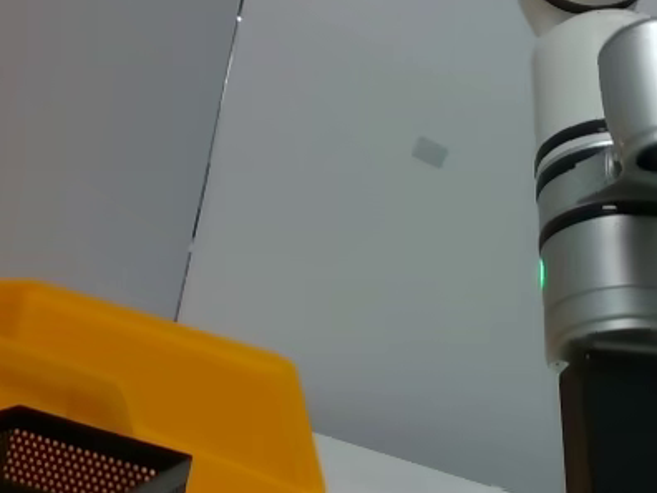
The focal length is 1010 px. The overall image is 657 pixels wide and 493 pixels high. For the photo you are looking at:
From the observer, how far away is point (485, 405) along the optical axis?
3.047 feet

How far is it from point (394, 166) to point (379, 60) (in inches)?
3.86

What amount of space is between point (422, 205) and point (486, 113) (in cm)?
10.2

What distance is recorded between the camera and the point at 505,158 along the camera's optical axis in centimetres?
91.8

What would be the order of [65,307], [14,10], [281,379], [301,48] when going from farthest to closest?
[301,48], [14,10], [65,307], [281,379]

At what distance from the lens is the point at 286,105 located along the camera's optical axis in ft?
3.070

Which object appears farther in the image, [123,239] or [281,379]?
[123,239]

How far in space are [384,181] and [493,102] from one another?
0.405ft

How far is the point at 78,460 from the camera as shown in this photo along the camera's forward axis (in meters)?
0.374

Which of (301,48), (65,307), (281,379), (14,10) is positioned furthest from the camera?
(301,48)

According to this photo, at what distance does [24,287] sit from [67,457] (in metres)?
0.240

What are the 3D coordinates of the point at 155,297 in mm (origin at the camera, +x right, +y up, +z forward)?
(-154, -46, 907)

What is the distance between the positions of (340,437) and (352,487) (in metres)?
0.194

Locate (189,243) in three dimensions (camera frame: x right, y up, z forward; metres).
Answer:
(-0.128, 0.003, 0.945)

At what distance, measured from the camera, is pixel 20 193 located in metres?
0.704

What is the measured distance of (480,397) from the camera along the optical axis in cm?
92.9

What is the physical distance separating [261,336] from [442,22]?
334 mm

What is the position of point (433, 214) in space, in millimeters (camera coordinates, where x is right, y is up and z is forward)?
(97, 29, 927)

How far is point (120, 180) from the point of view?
813 millimetres

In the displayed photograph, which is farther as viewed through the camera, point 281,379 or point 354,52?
point 354,52

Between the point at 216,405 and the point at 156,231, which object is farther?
the point at 156,231

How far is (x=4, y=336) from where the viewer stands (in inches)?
23.05

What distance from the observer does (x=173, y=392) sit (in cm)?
54.7
